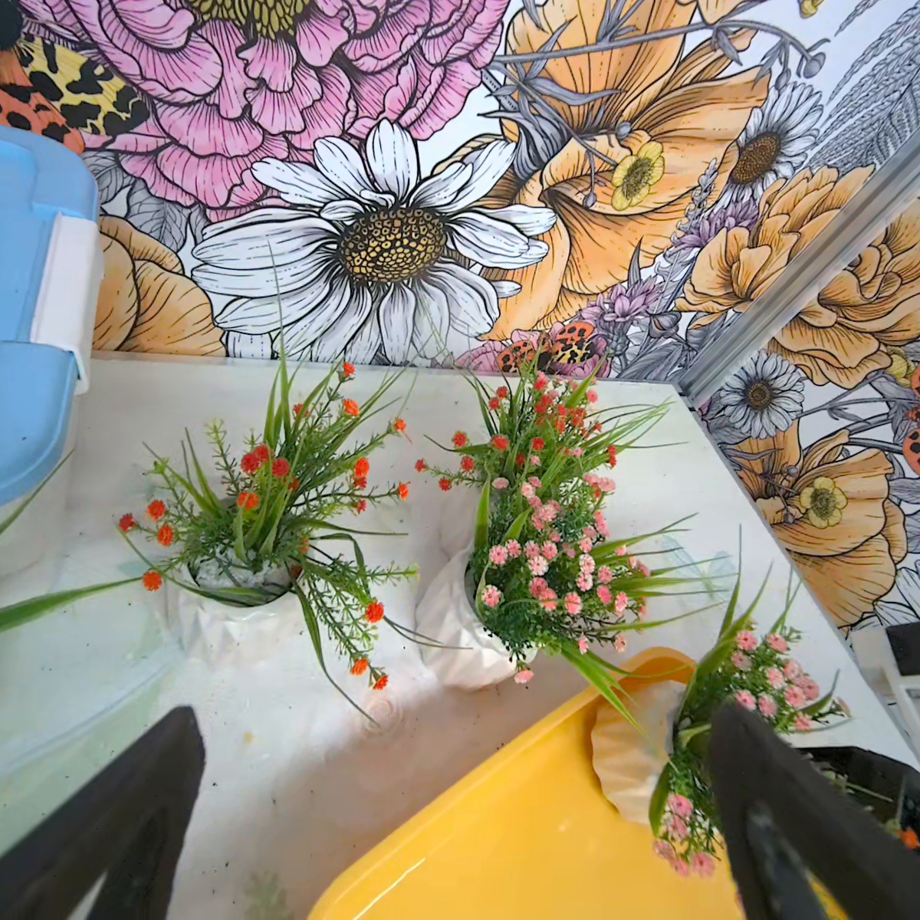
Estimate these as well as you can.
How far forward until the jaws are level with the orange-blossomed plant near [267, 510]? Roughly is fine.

~17 centimeters

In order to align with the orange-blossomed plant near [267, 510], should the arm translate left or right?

left

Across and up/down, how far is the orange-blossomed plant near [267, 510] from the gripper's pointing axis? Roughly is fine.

left 10 centimeters; down 6 centimeters

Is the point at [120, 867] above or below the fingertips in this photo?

below

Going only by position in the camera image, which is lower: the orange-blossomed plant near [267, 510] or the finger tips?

the finger tips

